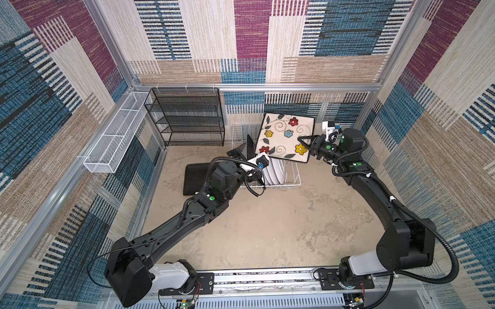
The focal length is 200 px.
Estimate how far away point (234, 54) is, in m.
0.853
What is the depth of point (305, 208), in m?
0.948
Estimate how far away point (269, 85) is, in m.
0.969
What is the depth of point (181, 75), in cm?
92.5
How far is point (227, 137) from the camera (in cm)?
123.3
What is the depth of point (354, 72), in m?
0.933
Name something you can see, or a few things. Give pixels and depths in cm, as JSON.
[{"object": "black mesh shelf rack", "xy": [186, 116], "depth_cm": 111.7}]
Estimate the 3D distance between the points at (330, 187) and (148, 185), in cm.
98.5
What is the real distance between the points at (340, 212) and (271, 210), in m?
0.325
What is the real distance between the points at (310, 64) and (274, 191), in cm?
63.0
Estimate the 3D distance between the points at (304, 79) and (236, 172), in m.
0.679
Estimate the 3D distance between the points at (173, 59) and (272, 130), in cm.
54.5
